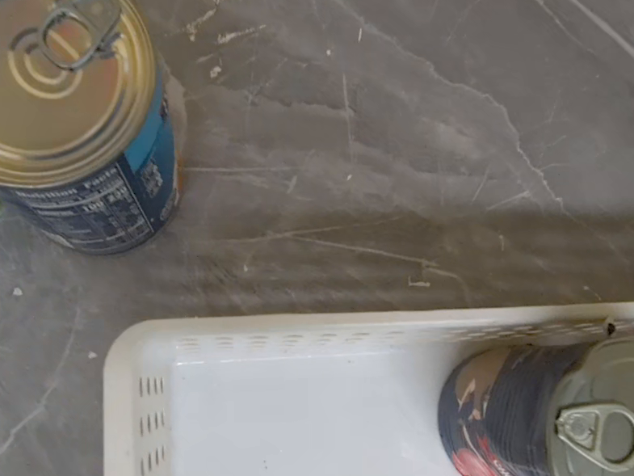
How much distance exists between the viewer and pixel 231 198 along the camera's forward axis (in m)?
0.308

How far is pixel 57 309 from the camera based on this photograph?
0.278 metres

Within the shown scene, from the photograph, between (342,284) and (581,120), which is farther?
(581,120)

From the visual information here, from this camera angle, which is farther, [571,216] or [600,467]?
[571,216]

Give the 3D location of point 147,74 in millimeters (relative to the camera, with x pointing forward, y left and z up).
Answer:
(199, 62, 54)

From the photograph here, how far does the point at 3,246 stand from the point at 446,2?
294mm

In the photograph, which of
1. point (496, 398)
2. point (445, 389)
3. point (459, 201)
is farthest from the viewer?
point (459, 201)

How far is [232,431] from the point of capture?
275 millimetres

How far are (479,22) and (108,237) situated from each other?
25.8 centimetres

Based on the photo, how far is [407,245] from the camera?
31.8 cm

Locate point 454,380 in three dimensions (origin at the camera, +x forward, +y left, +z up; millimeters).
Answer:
(287, -73, -72)

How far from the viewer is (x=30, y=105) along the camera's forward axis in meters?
0.192

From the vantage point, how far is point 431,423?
293 mm

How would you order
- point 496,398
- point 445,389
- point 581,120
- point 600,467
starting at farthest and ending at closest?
point 581,120
point 445,389
point 496,398
point 600,467

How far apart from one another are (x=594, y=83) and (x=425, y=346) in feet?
0.643

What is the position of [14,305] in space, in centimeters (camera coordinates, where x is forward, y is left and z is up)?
(27.5, 15.9, -3.4)

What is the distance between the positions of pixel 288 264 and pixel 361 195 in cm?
5.8

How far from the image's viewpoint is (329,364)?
0.291 metres

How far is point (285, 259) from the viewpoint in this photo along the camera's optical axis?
0.304 metres

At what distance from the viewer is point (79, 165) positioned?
18.8 cm

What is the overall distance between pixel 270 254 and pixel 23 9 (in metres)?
0.157

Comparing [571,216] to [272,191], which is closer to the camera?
[272,191]

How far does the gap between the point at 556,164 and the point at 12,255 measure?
31.9 centimetres
